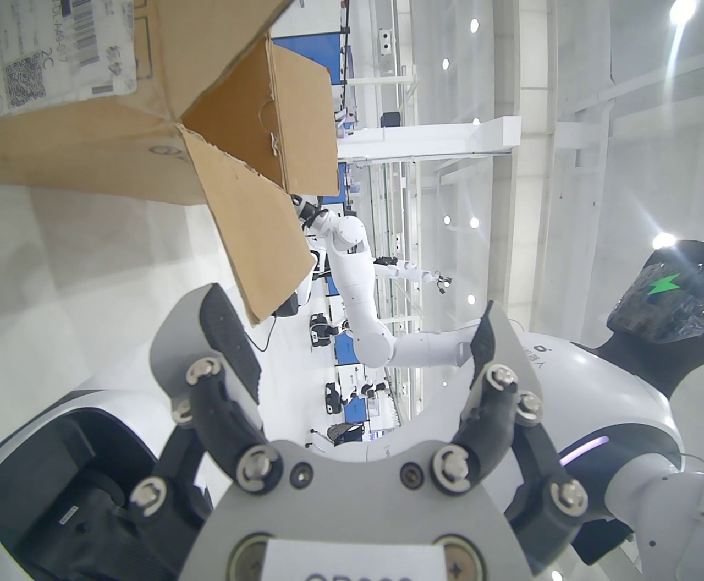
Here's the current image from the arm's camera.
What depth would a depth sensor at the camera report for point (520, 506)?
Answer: 7 cm
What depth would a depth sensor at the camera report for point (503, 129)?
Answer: 447 cm
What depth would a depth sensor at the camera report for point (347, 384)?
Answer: 647 cm
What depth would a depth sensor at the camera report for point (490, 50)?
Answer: 429 cm
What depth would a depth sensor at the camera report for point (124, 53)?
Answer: 10 cm
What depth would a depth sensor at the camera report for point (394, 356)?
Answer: 65 cm
